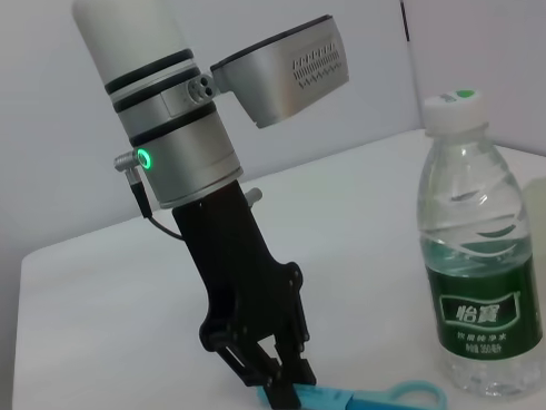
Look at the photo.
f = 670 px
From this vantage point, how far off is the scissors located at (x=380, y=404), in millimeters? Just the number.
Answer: 414
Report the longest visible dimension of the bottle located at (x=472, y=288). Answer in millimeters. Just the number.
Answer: 181
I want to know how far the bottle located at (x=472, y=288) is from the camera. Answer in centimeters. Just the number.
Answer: 38.5
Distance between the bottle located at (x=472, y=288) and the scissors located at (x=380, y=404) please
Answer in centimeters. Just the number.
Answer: 9.3
